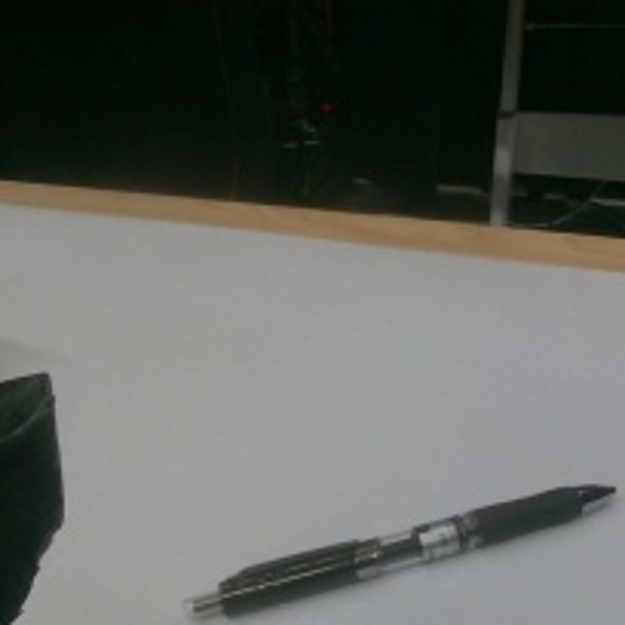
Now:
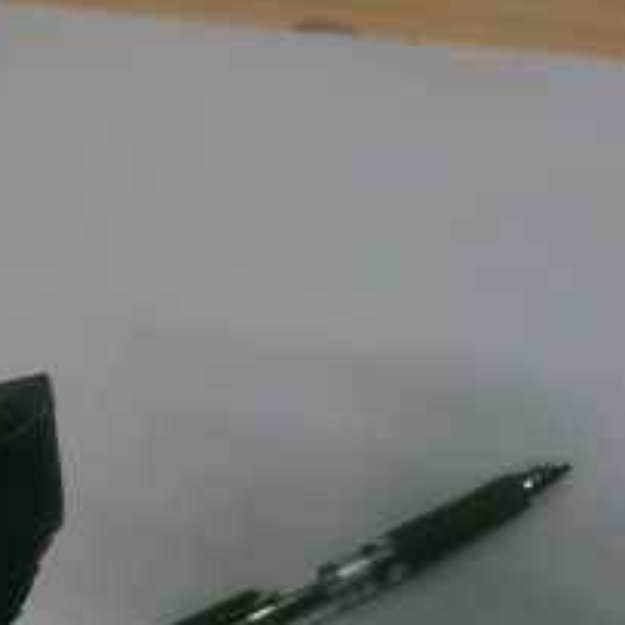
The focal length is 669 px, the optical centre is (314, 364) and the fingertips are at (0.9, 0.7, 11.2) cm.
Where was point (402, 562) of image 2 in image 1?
[479, 534]
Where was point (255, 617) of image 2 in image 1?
[363, 550]
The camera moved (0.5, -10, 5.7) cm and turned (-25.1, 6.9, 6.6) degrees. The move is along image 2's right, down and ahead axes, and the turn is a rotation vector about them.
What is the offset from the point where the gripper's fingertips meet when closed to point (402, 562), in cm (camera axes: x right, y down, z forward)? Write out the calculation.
Same point in image 1: (479, 534)
Lens distortion: small
Corrected for the turn = (479, 534) rotated by (25.1, -6.9, -6.6) degrees = (395, 221)
Shift in y = 221 - 562 = -341 px
Pixels from centre = 221 - 364 = -143 px
Depth = (focal length * move down - pixels from centre * move ahead) / shift = (669 * (-10) - (-143) * 5.7) / (-341) = (-6690 - (-815.1)) / (-341) = -5874.9 / (-341) = 17.2 cm
Right of the camera = (x - centre x) * depth / focal length = (402 - 314) * 17.2 / 669 = 2.3 cm
Down from the camera = (y - centre y) * depth / focal length = (562 - 364) * 17.2 / 669 = 5.1 cm
Offset = (right, down, depth) - fingertips = (2.3, 5.1, 17.2) - (0.9, 0.7, 11.2) = (1.4, 4.4, 6.0) cm
Is that point where the fingertips would close? no
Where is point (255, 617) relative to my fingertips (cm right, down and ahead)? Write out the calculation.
Same point in image 1: (363, 550)
Lens distortion: small
Corrected for the turn = (363, 550) rotated by (25.1, -6.9, -6.6) degrees = (285, 249)
Shift in y = 249 - 617 = -368 px
Pixels from centre = 249 - 364 = -115 px
Depth = (focal length * move down - pixels from centre * move ahead) / shift = (669 * (-10) - (-115) * 5.7) / (-368) = (-6690 - (-655.5)) / (-368) = -6034.5 / (-368) = 16.4 cm
Right of the camera = (x - centre x) * depth / focal length = (255 - 314) * 16.4 / 669 = -1.4 cm
Down from the camera = (y - centre y) * depth / focal length = (617 - 364) * 16.4 / 669 = 6.2 cm
Offset = (right, down, depth) - fingertips = (-1.4, 6.2, 16.4) - (0.9, 0.7, 11.2) = (-2.3, 5.5, 5.2) cm
Is that point where the fingertips would close? no
